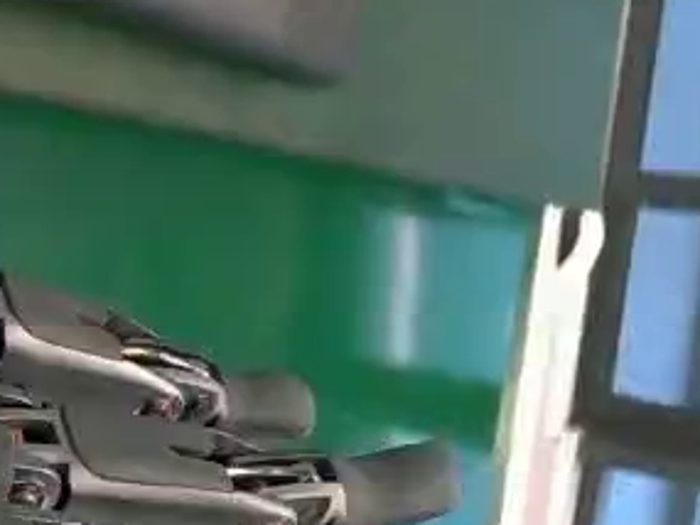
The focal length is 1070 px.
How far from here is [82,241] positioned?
398 millimetres

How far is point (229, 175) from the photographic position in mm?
462

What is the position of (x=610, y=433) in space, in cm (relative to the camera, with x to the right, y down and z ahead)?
(67.2, 43.7, 269.3)

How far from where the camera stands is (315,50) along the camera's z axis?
1.250 feet

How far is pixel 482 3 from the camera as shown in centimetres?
55.1

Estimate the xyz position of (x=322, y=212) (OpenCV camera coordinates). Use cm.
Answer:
(-1.2, -2.5, 53.0)

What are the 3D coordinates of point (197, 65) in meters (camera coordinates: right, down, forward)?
(-0.053, -0.070, 0.380)

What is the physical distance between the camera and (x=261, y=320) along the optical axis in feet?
1.649

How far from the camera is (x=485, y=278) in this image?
0.715m

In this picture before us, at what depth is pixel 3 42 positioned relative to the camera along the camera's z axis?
1.030 feet

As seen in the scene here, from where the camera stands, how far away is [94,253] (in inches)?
15.88

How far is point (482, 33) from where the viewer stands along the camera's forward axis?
0.556m
